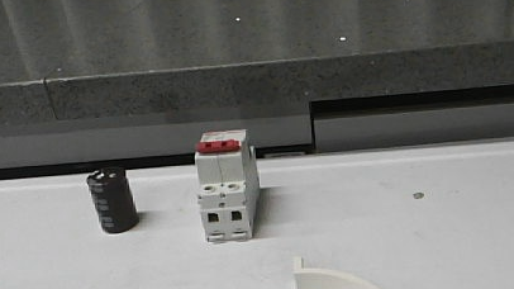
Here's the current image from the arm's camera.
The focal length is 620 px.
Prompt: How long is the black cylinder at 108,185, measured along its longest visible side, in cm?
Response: approx. 5 cm

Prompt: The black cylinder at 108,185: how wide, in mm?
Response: approx. 28 mm

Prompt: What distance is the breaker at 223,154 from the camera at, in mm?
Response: approx. 459 mm

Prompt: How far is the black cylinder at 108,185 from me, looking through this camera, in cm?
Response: approx. 48 cm

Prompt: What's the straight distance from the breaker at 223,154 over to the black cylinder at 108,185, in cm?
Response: approx. 10 cm

